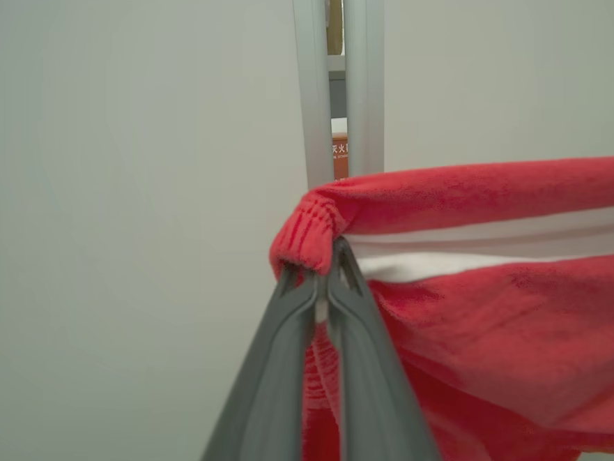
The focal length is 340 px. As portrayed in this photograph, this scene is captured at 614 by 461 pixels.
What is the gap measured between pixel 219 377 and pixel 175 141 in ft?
0.914

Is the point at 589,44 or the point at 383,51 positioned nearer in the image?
the point at 383,51

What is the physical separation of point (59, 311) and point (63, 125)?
0.188 m

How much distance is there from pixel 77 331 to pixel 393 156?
387mm

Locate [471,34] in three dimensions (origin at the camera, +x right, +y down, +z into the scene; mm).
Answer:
(173, -206, 349)

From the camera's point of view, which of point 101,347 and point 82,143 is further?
point 101,347

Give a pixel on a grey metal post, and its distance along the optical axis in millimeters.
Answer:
(365,85), 349 millimeters

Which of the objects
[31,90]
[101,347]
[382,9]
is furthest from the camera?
[101,347]

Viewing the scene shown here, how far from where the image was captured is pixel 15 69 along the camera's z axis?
282mm

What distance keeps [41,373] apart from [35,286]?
104mm

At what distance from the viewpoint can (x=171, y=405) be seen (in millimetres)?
410

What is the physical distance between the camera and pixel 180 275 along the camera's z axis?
36.5 centimetres

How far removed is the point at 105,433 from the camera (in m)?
0.402

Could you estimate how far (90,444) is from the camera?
0.401m

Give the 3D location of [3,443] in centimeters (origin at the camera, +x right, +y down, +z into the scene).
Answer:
(-35.0, 24.6, 37.7)

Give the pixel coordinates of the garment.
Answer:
(548, 316)

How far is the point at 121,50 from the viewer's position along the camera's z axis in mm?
296

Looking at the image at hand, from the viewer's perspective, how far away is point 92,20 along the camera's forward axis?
284mm

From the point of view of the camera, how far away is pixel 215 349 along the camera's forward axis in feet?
1.311
